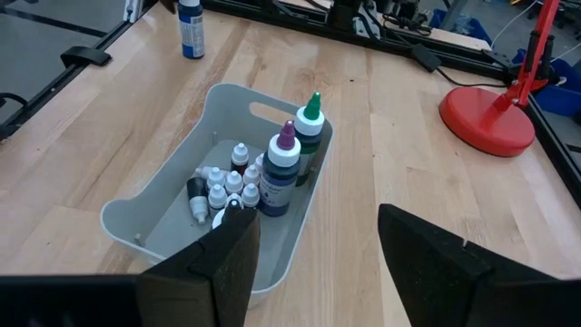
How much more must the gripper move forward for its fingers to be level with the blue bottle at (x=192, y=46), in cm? 38.5
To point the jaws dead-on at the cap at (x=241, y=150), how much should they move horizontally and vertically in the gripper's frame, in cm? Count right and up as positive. -6.4, -3.7
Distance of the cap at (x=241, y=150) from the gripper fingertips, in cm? 21.1
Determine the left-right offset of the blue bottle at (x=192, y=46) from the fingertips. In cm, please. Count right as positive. -16.3
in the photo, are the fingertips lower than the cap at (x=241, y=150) yes
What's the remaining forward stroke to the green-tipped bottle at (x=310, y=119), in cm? 17.2
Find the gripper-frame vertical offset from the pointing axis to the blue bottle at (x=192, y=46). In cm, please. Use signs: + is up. 7.0
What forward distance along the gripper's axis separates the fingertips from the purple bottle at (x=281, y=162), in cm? 14.1
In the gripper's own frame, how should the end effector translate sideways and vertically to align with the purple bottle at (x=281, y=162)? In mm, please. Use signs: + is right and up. -19, -29
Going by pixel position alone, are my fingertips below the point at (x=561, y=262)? no
